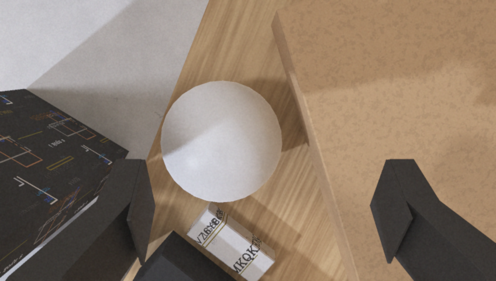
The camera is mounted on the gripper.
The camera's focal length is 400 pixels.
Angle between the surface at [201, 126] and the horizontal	23 degrees
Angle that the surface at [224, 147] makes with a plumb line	80 degrees
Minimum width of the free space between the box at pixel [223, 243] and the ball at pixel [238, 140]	18 mm
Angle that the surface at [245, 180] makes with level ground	37 degrees
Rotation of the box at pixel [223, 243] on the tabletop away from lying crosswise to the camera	39 degrees
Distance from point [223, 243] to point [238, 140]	91 mm
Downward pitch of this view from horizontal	79 degrees
